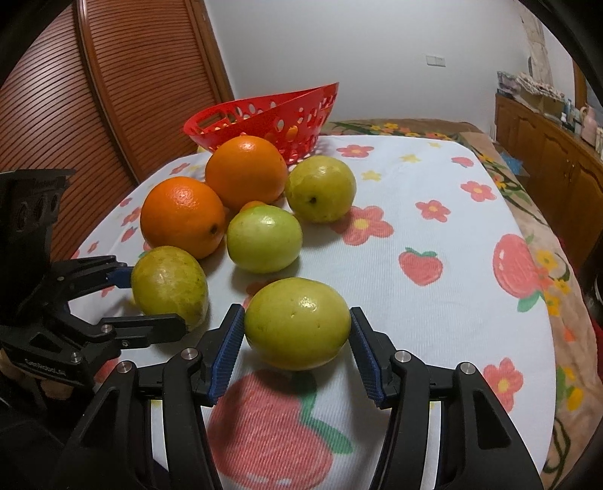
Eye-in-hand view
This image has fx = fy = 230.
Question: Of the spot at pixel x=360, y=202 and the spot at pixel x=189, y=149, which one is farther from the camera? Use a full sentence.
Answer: Between the spot at pixel x=189, y=149 and the spot at pixel x=360, y=202, the more distant from the lens is the spot at pixel x=189, y=149.

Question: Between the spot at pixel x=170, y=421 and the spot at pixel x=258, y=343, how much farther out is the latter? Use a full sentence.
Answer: Behind the spot at pixel x=170, y=421, at a greater camera distance, sits the spot at pixel x=258, y=343, by 56 millimeters.

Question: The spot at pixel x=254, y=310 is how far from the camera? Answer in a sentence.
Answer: The distance between the camera and the spot at pixel x=254, y=310 comes out to 105 millimeters.

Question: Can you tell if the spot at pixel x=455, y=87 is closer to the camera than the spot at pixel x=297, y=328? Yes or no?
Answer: No.

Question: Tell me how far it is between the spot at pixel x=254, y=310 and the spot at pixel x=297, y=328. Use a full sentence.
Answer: distance from the spot at pixel x=254, y=310 to the spot at pixel x=297, y=328 is roughly 24 millimeters

